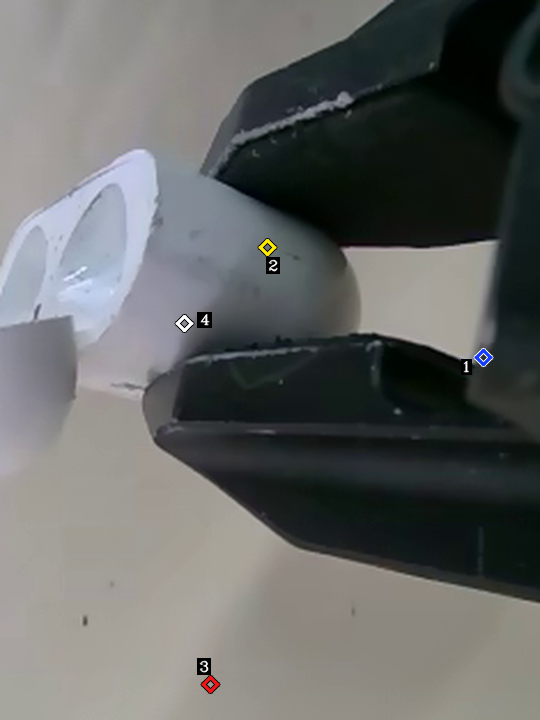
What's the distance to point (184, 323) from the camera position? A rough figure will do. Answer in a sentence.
The camera sees point (184, 323) at a depth of 3 inches.

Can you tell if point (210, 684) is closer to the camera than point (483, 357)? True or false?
False.

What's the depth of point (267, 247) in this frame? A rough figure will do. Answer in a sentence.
The photo places point (267, 247) at a depth of 3 inches.

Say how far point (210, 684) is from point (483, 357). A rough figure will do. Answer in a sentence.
Measured in 3D, the distance from point (210, 684) to point (483, 357) is 6 inches.

